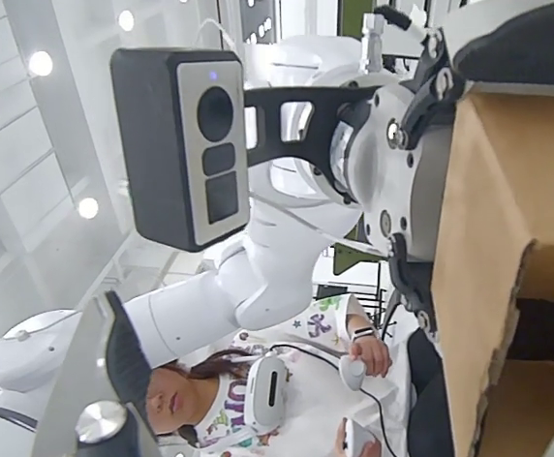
**Question:** The surface at 481,79 and the surface at 66,29: how much farther off is the second one?
**Answer:** The surface at 66,29 is 196.6 inches farther back.

**Question:** Which object lies further away from the lens, the surface at 139,116 or the surface at 65,389?
**Answer:** Looks like the surface at 139,116.

**Question:** distance camera the surface at 421,386
**Answer:** Depth: 35.3 inches.

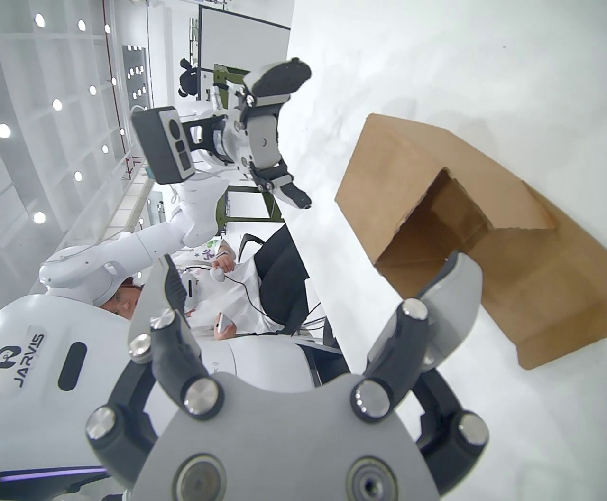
**Question:** The surface at 483,311 and the surface at 89,137: how much farther off is the second one?
**Answer:** The surface at 89,137 is 179.6 inches farther back.

**Question:** Which object lies further away from the lens, the surface at 140,65 or the surface at 399,25?
**Answer:** Looks like the surface at 140,65.

**Question:** distance camera the surface at 59,221
**Answer:** Depth: 160.0 inches.

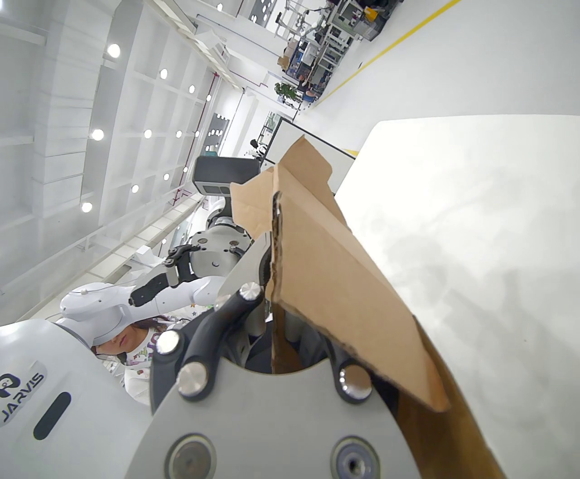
**Question:** Which object lies further away from the lens, the surface at 154,56 or the surface at 370,340?
**Answer:** Looks like the surface at 154,56.

**Question:** distance camera the surface at 90,173
**Answer:** Depth: 166.8 inches.

